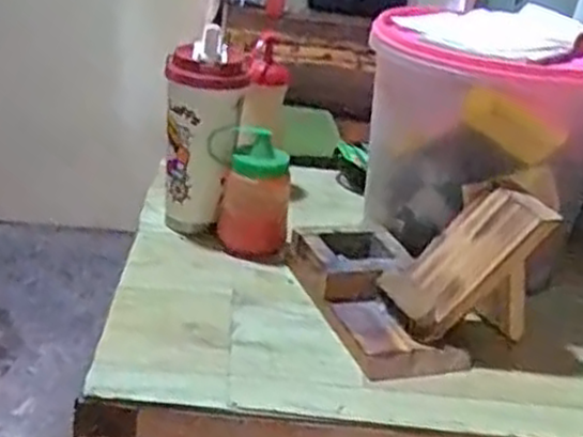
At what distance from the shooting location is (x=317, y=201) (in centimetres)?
100.6

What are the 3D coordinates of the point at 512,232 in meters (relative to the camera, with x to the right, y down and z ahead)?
(0.189, 0.012, 0.701)

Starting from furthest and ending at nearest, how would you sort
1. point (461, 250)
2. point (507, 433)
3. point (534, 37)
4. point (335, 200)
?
1. point (335, 200)
2. point (534, 37)
3. point (461, 250)
4. point (507, 433)

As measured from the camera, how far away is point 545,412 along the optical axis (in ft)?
2.136

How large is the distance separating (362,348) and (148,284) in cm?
20.4

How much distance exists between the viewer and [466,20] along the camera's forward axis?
86.0cm

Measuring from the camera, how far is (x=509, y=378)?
27.24 inches

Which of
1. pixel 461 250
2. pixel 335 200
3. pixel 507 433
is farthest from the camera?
pixel 335 200

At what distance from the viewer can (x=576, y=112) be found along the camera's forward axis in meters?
0.760

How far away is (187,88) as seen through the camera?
80.7 centimetres

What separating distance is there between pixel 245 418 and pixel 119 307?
0.534ft

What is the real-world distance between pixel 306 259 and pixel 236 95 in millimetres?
187

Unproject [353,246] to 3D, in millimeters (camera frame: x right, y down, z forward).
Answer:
(63, 28, 830)

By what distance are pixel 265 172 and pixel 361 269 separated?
14.7cm

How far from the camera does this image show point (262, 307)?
0.746m

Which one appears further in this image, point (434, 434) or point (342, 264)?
point (342, 264)

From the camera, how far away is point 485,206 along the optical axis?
2.414 ft

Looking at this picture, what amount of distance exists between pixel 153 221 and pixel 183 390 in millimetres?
308

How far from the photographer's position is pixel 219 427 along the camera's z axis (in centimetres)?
62.0

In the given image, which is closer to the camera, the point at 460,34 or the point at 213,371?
the point at 213,371

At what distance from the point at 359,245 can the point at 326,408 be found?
0.237 m

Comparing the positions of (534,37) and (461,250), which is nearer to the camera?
(461,250)

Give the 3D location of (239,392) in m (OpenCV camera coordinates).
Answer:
(-0.041, 0.137, 0.633)
